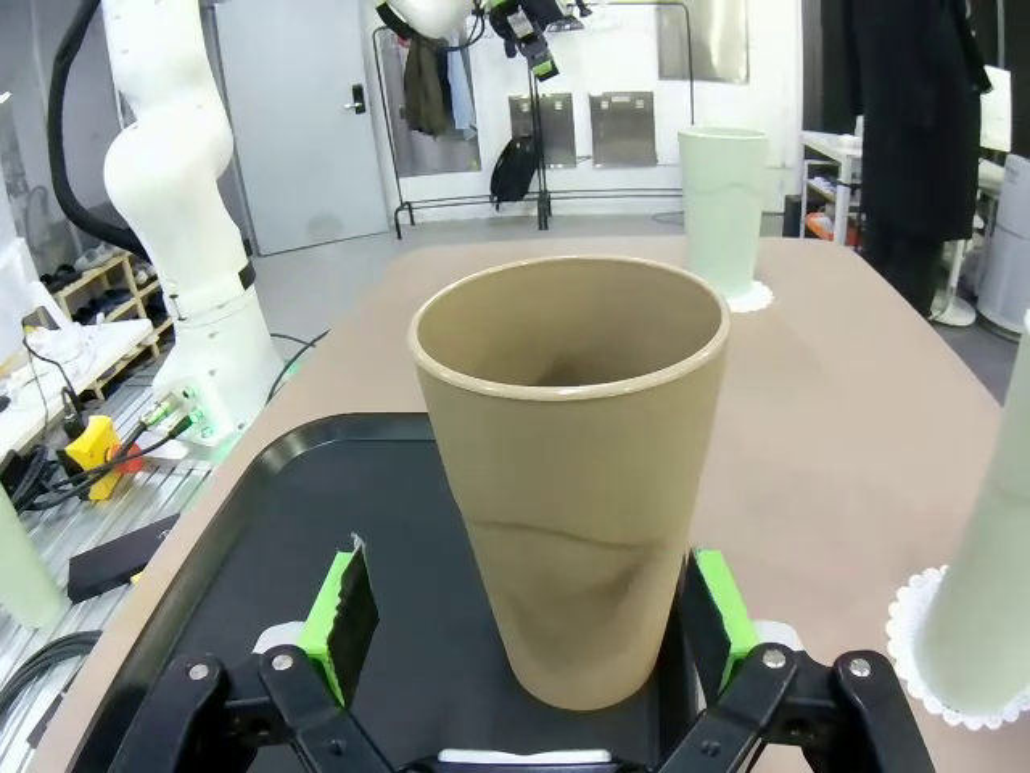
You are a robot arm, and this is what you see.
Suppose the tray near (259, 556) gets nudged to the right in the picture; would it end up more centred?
Yes
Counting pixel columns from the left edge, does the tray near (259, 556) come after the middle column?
No
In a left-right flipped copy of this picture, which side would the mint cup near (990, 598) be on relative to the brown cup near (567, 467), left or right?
Left
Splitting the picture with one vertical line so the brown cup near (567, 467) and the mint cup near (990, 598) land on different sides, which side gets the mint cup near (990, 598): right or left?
Right
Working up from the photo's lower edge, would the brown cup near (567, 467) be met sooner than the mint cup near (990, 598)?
No
